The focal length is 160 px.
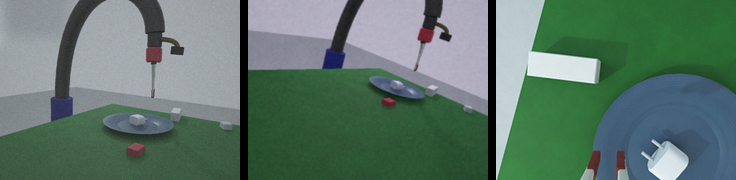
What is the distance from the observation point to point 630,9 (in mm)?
199

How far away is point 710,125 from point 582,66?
169 mm

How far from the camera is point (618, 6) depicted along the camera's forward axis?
0.654ft

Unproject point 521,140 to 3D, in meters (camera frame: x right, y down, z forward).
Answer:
(-0.125, 0.067, 0.215)

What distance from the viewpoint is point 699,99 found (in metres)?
0.19

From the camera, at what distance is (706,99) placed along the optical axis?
0.19 metres

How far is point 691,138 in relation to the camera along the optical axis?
201 mm

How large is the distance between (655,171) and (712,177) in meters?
0.08

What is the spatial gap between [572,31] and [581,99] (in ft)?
0.29

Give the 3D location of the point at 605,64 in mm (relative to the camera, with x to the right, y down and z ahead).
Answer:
(-13, -32, 204)

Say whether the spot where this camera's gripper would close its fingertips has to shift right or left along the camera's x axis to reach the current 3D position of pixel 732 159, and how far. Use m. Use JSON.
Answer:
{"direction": "right", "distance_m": 0.146}

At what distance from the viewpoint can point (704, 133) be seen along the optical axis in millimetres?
200

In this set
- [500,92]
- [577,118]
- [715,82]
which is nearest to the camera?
[715,82]

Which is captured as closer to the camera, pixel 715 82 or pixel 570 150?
pixel 715 82

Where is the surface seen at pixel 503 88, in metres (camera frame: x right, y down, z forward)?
(-0.700, -0.010, 1.010)

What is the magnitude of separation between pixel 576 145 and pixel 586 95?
2.67 inches

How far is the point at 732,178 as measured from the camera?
196 mm

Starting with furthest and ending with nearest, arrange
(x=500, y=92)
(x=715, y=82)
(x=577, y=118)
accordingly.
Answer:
(x=500, y=92), (x=577, y=118), (x=715, y=82)

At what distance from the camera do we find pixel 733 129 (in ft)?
0.63

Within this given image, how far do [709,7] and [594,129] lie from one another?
20.7 centimetres

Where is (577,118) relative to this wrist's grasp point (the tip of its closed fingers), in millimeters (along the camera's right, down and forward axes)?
(-43, -16, 77)

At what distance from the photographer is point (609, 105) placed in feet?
0.68

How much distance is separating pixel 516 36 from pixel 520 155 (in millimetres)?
997

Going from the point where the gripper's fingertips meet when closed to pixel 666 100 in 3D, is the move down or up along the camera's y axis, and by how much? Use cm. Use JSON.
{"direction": "up", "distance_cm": 4.1}

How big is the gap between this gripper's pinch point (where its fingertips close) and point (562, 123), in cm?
10.1
